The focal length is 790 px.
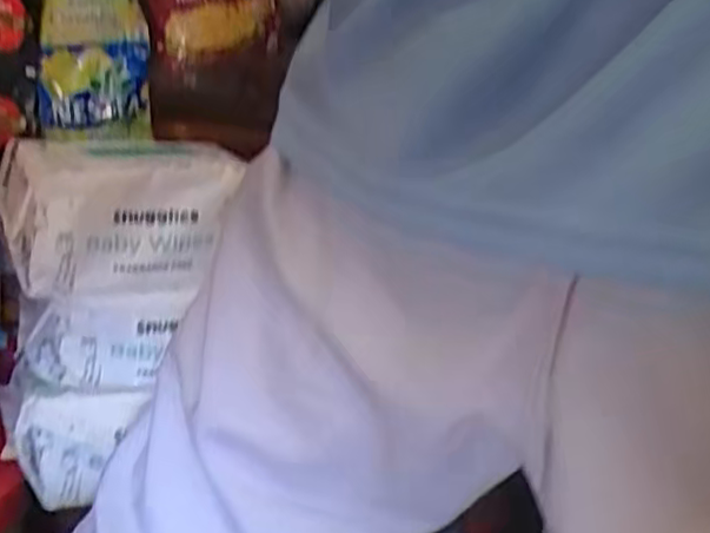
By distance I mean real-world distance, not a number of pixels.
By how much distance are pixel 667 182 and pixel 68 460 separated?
46.7 centimetres

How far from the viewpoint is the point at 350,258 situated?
1.147 ft

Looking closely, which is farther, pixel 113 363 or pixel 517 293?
pixel 113 363

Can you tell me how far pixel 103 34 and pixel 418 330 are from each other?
0.408m

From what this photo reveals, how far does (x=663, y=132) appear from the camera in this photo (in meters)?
0.244

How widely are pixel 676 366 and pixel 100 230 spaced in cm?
39.6

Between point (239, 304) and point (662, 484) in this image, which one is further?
point (239, 304)

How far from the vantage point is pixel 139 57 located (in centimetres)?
62.9

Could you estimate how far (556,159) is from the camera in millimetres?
258

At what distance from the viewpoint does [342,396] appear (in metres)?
0.367

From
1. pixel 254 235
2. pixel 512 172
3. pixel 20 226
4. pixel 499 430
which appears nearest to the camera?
pixel 512 172

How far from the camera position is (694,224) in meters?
0.239

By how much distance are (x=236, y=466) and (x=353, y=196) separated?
0.533 ft

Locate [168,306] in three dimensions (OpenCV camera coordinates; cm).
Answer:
(-13.3, 2.8, 56.7)

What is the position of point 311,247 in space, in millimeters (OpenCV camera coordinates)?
(-20, -9, 370)

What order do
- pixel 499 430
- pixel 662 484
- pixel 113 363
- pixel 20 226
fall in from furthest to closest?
pixel 113 363, pixel 20 226, pixel 499 430, pixel 662 484

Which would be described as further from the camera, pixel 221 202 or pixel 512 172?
pixel 221 202

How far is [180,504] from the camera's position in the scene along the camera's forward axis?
43.6cm

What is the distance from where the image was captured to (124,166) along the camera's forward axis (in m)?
0.542

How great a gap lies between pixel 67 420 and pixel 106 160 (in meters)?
0.184

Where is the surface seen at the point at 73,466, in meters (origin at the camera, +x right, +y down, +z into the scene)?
(-0.200, 0.142, 0.564)

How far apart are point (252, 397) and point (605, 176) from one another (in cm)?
21.9

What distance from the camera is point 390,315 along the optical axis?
0.335 metres
